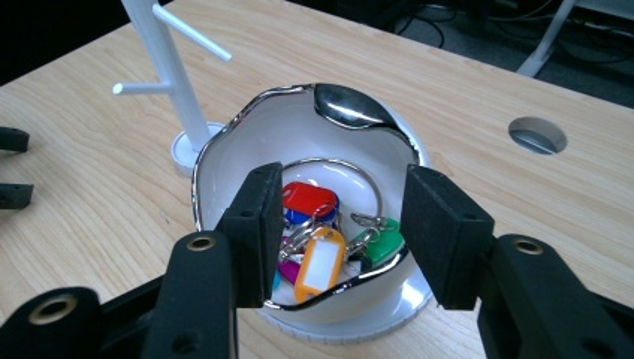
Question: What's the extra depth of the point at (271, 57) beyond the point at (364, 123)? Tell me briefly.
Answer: Roughly 248 millimetres.

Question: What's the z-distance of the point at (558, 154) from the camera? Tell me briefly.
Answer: The depth is 287 millimetres.

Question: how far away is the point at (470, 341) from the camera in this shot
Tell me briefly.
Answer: That's 201 millimetres.

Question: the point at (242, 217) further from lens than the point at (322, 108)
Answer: no

